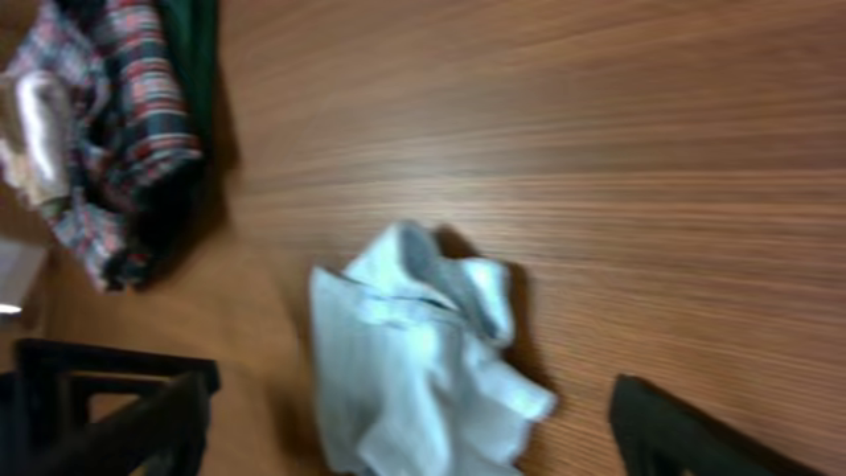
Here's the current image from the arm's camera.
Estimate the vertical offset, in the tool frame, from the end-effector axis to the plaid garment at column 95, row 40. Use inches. Up: 2.9 in.
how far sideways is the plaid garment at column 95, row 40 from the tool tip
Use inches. Left: 11.0 in.
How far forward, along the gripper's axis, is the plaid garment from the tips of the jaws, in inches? 12.8 in.
